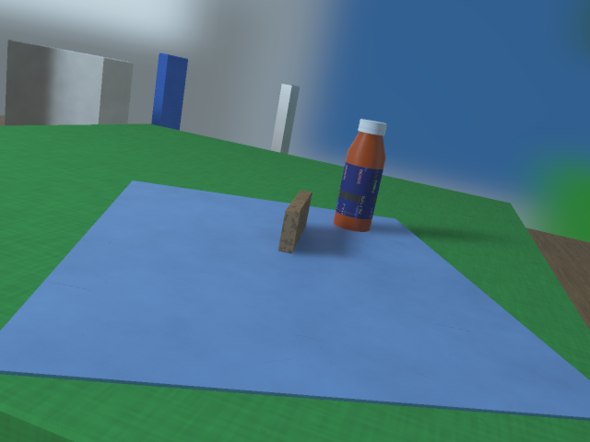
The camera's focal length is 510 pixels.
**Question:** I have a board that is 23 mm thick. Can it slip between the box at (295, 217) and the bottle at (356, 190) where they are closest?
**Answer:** yes

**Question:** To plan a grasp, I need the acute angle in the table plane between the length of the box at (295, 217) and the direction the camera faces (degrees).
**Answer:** around 5 degrees

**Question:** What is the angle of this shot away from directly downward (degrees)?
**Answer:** around 76 degrees

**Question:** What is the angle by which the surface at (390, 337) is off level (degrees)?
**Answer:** around 0 degrees

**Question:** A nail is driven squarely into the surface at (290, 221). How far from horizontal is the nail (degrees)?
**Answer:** around 0 degrees

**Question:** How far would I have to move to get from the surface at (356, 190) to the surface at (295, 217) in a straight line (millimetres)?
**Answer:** around 139 mm

